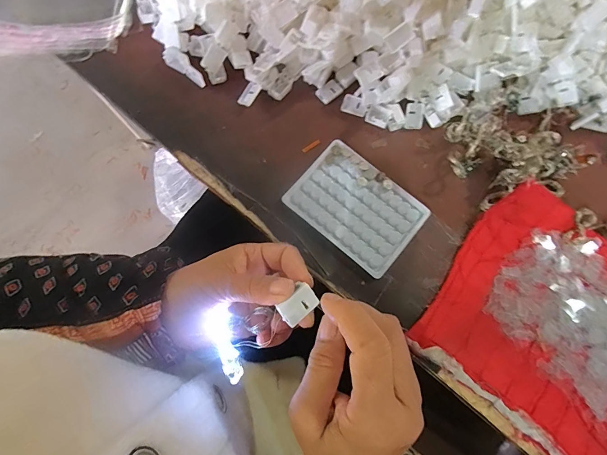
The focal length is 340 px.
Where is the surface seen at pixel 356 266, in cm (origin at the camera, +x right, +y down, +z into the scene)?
(5.4, 4.0, 35.3)

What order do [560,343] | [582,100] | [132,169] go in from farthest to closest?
[132,169] > [582,100] > [560,343]

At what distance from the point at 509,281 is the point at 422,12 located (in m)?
0.285

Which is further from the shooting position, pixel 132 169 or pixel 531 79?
pixel 132 169

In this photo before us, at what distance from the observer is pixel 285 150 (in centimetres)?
38.4

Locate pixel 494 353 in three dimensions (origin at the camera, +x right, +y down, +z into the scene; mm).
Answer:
(186, 124, 336)

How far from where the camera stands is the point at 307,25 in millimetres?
351

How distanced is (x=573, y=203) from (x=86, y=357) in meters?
0.490

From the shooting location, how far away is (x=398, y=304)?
1.135 ft

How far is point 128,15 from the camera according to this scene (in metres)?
0.397

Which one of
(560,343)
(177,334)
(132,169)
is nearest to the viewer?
(177,334)

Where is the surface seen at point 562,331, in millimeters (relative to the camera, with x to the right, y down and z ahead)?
(252, 102, 335)

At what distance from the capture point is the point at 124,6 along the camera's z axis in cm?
40.0

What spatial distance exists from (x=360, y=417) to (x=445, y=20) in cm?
37.2

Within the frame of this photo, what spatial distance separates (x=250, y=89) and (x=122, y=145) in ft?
2.930

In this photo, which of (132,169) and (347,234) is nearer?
(347,234)

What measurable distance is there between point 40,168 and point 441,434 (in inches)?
56.53

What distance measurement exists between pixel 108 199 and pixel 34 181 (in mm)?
226

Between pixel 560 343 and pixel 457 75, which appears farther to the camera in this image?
pixel 457 75

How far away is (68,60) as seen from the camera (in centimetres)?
39.8

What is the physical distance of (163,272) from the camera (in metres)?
0.266

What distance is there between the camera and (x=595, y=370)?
12.93 inches

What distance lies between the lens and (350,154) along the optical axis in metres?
0.374
